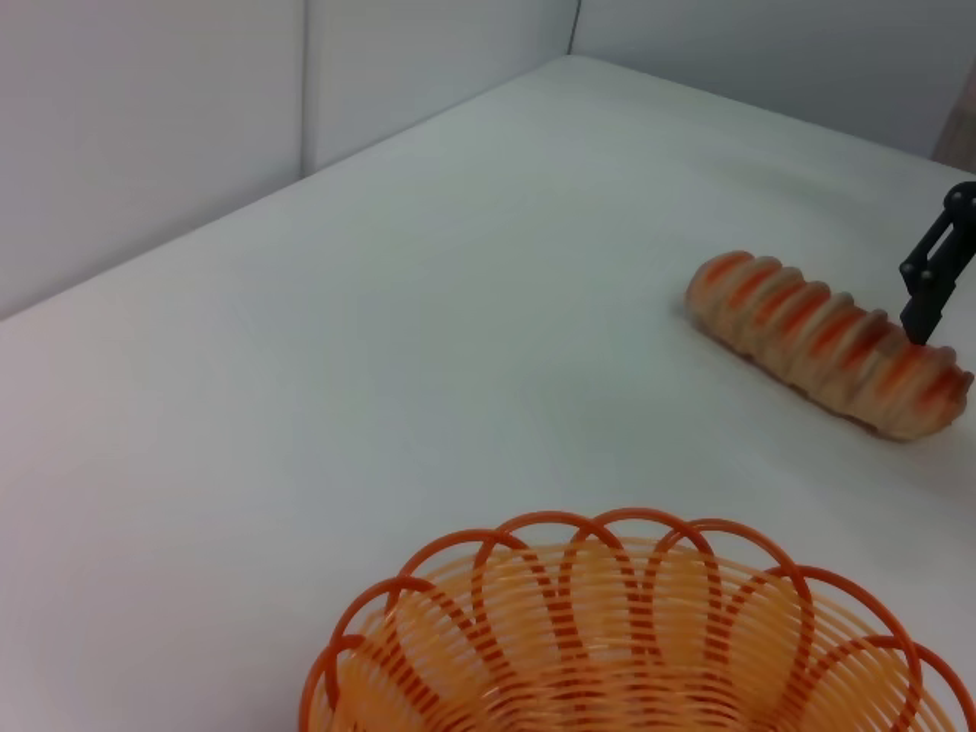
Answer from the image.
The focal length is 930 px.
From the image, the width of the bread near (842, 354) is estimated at 4.9 centimeters.
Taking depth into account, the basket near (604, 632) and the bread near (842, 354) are 19.2 centimeters apart.
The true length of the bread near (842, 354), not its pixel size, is 13.6 centimeters.
